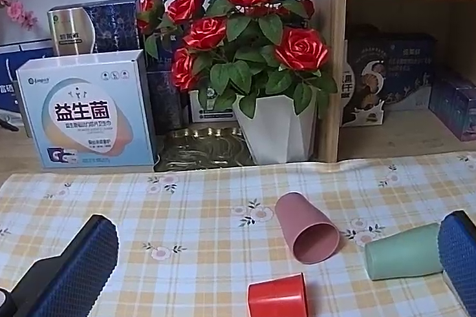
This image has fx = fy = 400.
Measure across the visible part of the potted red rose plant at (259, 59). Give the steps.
Real size ~ 25.1 cm
Edge pixels: (177, 84), (323, 41)
Size in the image = sqrt((323 - 177)**2 + (84 - 41)**2) = 152 px
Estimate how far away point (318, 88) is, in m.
0.633
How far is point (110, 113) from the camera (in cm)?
75.6
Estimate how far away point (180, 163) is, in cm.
82.4
